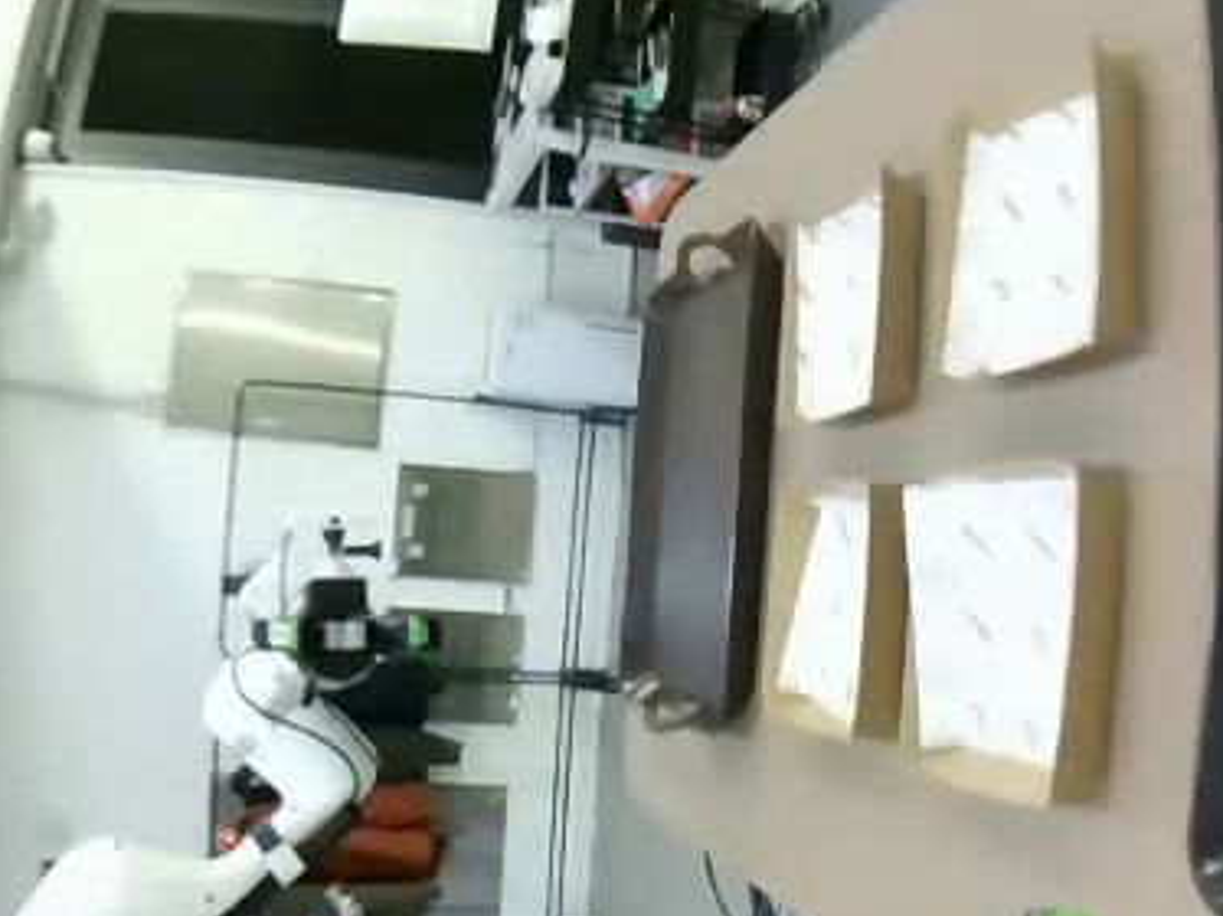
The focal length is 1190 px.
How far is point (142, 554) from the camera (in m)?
4.107
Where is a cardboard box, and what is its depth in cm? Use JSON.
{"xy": [871, 623], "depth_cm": 64.0}
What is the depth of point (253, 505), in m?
4.187
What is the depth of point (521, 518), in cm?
445.0
